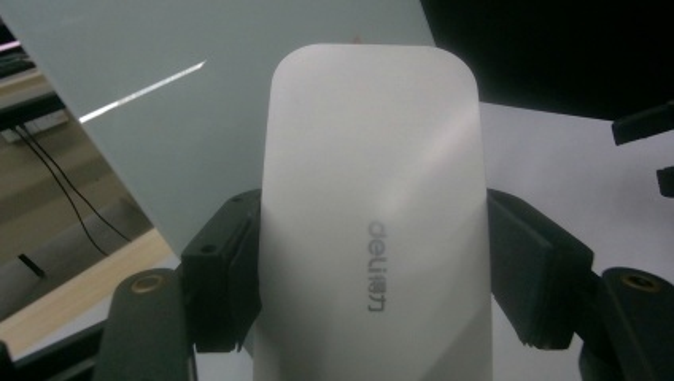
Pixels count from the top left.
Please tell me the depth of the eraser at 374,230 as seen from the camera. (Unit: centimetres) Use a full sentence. The camera is separated from the eraser at 374,230 by 8.7 centimetres.
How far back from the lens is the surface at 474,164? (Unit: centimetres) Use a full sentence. The range from the camera to the surface at 474,164 is 9.2 centimetres.
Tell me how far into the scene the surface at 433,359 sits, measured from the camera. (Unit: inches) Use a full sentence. In this image, the depth of the surface at 433,359 is roughly 3.3 inches.
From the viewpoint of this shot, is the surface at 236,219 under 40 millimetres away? no
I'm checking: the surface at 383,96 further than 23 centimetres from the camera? no
